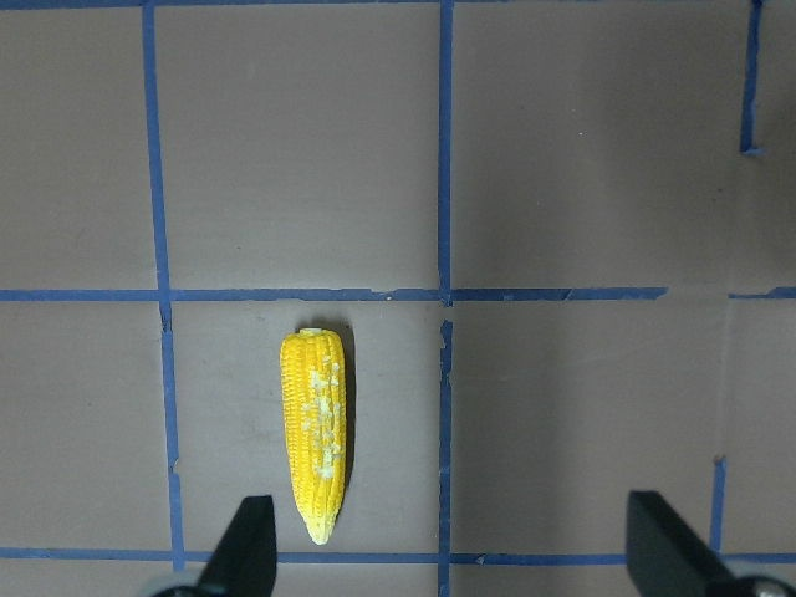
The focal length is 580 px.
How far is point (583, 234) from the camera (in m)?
0.478
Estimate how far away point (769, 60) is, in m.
0.456
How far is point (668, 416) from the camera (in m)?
0.497
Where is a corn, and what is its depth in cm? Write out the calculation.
Location: (311, 357)
Edge pixels: (311, 328), (318, 543)
Apparent size = sqrt((318 - 311)**2 + (543 - 328)**2) = 215 px
Actual size ~ 18.3 cm
Distance = focal length * actual size / apparent size = 580 * 18.3 / 215 = 49.4 cm
